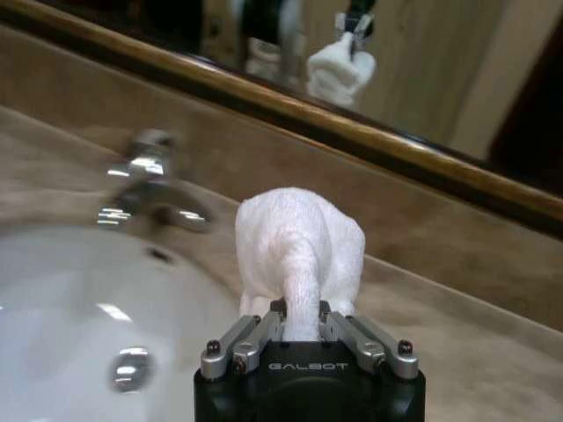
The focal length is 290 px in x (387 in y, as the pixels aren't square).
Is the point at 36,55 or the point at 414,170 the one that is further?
the point at 36,55

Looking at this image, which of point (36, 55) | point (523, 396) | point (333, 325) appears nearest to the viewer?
point (333, 325)

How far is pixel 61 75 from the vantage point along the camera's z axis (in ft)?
1.690

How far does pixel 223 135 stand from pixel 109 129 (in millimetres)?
235

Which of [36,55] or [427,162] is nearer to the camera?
[427,162]

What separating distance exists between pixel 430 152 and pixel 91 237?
1.701ft

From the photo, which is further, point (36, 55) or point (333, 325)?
point (36, 55)

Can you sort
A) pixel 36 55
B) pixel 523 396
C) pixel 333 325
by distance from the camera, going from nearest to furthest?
pixel 333 325, pixel 523 396, pixel 36 55

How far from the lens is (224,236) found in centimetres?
48.0

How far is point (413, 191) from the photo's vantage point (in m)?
0.448

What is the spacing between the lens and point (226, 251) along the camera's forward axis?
0.462 meters

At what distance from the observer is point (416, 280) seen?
50.4 centimetres

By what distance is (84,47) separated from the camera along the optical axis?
0.477 metres

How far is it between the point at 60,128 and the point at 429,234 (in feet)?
2.352

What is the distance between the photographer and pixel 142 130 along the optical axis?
523mm

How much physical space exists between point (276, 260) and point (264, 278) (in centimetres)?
1.5

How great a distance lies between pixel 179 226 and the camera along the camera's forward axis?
474 mm

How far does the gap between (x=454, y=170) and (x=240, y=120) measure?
1.089 ft

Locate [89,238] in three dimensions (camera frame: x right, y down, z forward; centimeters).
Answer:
(-29.8, 2.8, 43.1)

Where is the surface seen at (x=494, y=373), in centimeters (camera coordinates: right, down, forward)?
(31.3, 17.7, 41.5)

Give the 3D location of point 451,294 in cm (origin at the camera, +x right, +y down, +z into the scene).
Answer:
(29.8, 10.8, 49.9)

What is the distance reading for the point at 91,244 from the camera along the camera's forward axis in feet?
1.402

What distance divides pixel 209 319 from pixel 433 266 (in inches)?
15.15
